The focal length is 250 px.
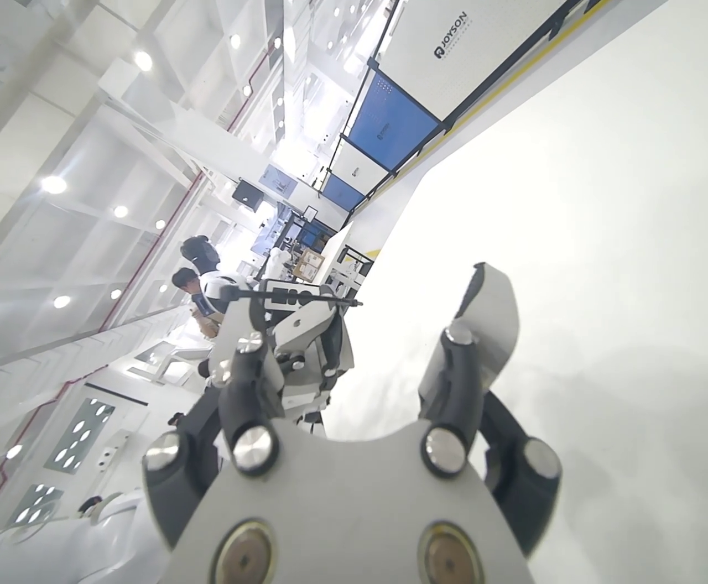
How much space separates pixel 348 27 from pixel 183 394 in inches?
269.71

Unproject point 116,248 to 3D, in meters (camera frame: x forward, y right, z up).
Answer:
(3.747, -3.835, 0.406)

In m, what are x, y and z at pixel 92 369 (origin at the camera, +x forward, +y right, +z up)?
(3.847, -4.332, -1.477)

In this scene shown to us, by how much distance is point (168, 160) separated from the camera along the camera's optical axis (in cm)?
365.7

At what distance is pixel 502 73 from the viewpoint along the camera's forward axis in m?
2.094

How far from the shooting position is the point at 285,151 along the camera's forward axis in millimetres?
4883

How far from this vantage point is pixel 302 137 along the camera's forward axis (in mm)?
4903

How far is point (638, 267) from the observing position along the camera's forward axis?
15.2 cm

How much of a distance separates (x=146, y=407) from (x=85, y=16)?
16.967 ft

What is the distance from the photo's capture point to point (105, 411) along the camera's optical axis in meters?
3.969

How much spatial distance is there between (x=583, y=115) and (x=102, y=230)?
505.9 centimetres

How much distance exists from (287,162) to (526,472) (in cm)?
562.5

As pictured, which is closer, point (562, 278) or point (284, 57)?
point (562, 278)

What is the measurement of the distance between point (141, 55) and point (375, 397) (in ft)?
14.190

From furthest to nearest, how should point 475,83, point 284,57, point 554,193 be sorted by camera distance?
point 284,57
point 475,83
point 554,193

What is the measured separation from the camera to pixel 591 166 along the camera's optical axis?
0.713 feet

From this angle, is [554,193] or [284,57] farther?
[284,57]

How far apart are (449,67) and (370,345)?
2764mm

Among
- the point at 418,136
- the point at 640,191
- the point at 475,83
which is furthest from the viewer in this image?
the point at 418,136

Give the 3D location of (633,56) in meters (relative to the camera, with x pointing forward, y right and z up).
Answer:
(0.236, 0.255, 0.211)

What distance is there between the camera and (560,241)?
0.207m

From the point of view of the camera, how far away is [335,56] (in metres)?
4.289

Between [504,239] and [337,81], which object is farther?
[337,81]
